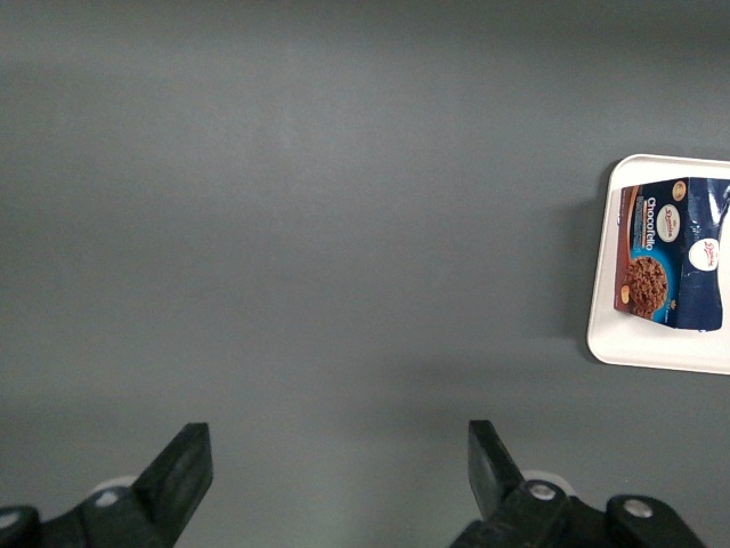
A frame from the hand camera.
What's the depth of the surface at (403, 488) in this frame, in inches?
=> The surface at (403, 488) sits about 24.1 inches away.
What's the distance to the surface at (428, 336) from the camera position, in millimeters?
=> It's roughly 579 millimeters from the lens.
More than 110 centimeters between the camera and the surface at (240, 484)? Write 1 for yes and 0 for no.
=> 0
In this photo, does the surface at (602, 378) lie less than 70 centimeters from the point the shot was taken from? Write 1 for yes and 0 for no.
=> 1
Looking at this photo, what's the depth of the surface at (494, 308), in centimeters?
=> Roughly 57.1 centimeters.
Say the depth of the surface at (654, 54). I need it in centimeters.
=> Approximately 51.7 centimeters.
